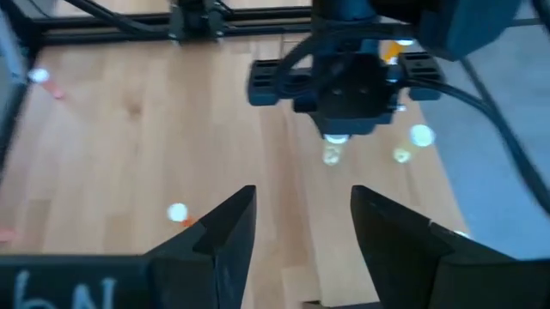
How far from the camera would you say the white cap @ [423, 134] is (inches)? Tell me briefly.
The white cap @ [423, 134] sits about 12.9 inches away.
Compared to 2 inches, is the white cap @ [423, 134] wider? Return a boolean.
false
